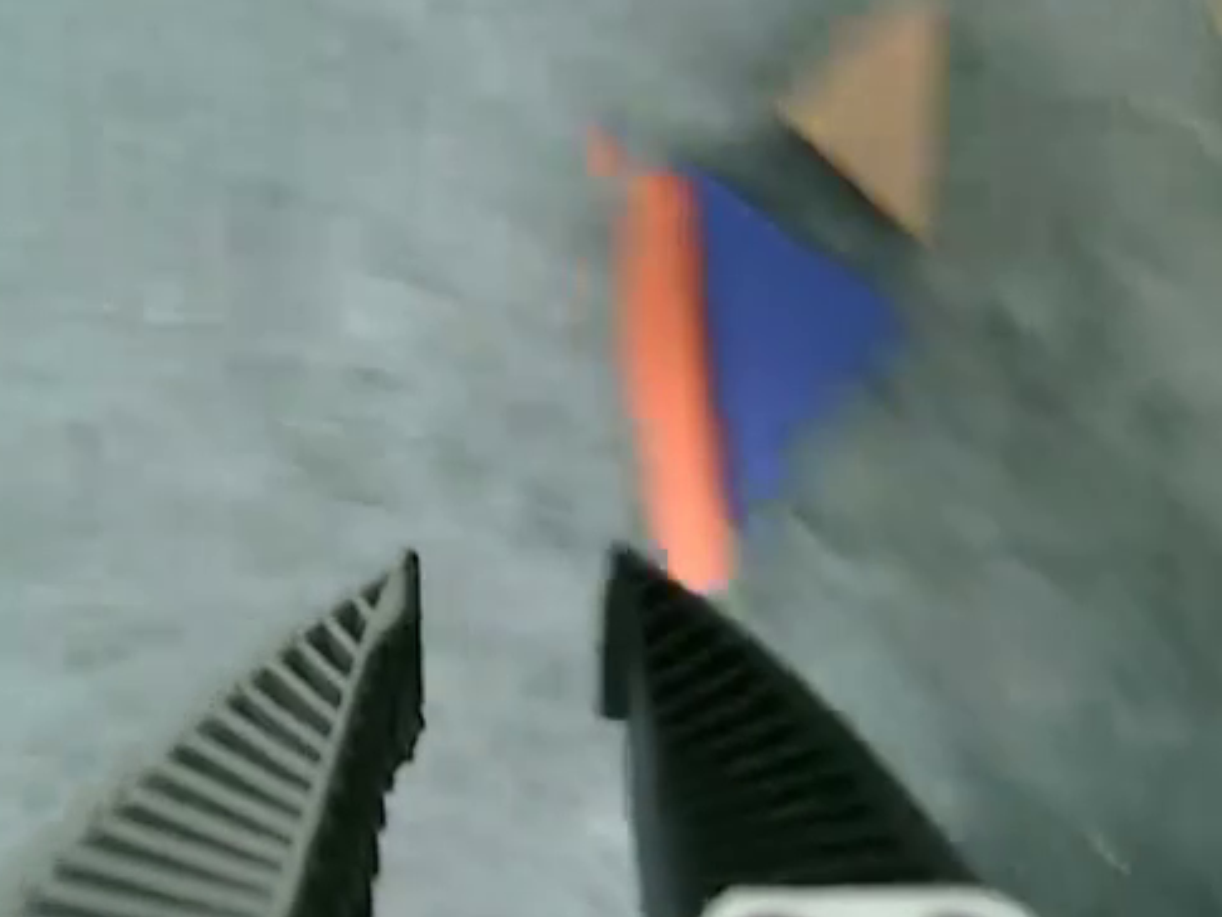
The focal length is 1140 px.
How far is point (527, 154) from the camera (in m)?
0.211
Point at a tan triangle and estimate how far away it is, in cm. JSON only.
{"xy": [867, 104], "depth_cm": 19.2}
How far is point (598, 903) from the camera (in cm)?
21.2
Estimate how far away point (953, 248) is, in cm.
19.2
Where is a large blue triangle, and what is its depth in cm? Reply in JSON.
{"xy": [802, 328], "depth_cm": 18.9}
